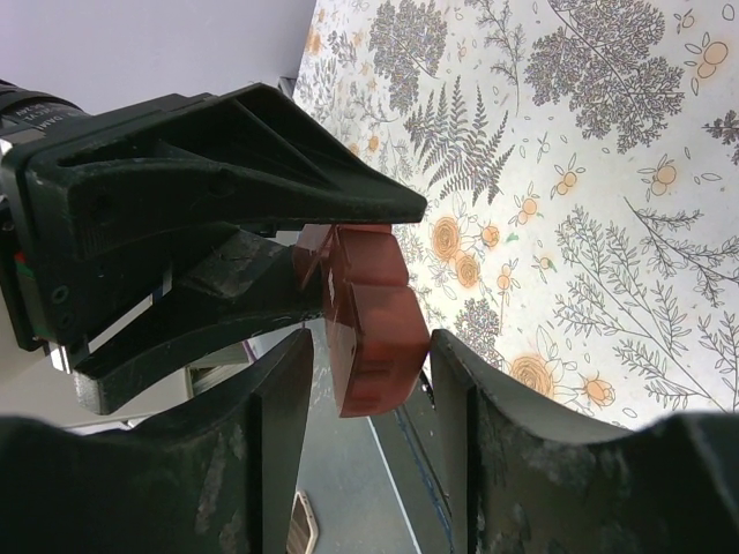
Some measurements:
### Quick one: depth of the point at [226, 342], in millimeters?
173 mm.

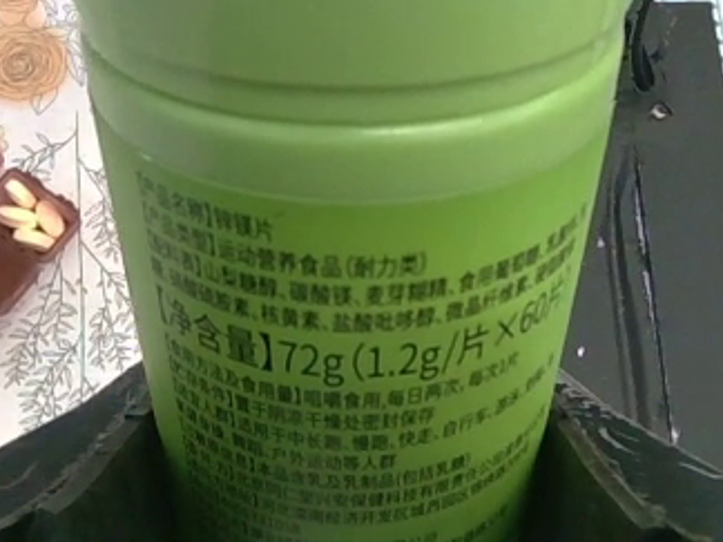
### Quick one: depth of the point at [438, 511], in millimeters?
94 mm.

